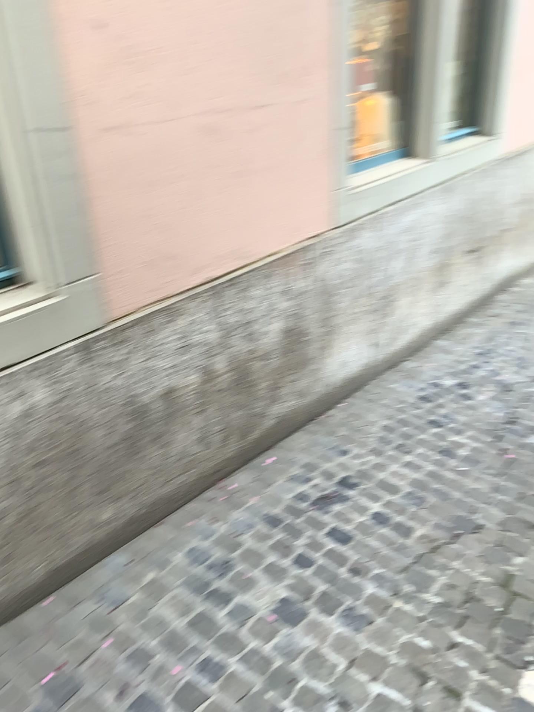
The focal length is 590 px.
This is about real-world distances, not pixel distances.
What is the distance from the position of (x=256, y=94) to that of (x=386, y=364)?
2.01 metres

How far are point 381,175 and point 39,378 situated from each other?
2.21m

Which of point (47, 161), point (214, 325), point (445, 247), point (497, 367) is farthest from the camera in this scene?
point (445, 247)

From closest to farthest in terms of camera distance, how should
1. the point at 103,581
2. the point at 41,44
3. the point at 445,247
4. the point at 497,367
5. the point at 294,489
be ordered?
the point at 41,44
the point at 103,581
the point at 294,489
the point at 497,367
the point at 445,247

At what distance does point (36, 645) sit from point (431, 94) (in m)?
3.26

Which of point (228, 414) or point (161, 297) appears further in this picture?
point (228, 414)

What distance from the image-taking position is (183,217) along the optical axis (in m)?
2.13

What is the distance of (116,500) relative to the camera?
6.96 ft

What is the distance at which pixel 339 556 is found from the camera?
2.17 m

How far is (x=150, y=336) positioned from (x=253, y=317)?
60cm

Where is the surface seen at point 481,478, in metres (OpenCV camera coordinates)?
(0.97, 0.58, 2.64)

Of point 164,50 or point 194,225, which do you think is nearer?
point 164,50

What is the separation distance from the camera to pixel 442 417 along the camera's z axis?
3.14 metres

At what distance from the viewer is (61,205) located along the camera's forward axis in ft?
5.69

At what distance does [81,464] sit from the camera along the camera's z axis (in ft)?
6.40

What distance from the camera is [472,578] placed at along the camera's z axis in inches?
82.1

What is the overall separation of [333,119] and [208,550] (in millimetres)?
1900

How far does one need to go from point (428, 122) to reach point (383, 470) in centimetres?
204

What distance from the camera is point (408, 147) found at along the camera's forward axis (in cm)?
350

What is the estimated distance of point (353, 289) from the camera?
3189mm

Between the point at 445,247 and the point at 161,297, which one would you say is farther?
the point at 445,247

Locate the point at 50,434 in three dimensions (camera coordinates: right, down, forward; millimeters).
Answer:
(-669, 266, 1826)

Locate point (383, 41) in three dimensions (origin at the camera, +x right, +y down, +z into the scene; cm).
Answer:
(65, -170, 327)
